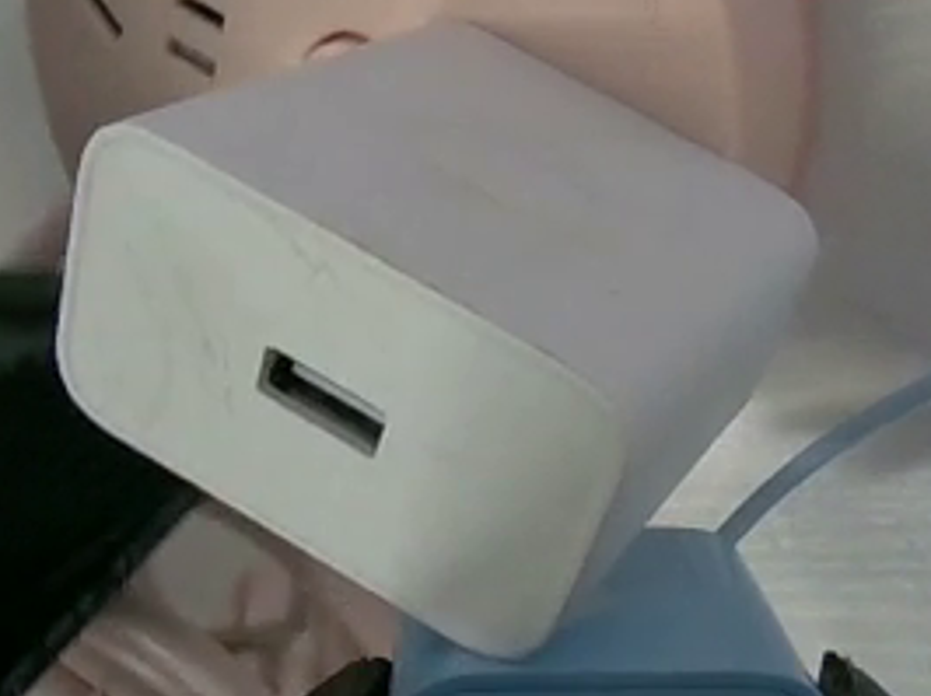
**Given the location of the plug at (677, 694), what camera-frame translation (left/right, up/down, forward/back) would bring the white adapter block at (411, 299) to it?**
right by 2cm, down by 3cm, forward by 1cm

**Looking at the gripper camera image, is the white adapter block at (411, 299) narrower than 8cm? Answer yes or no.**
yes

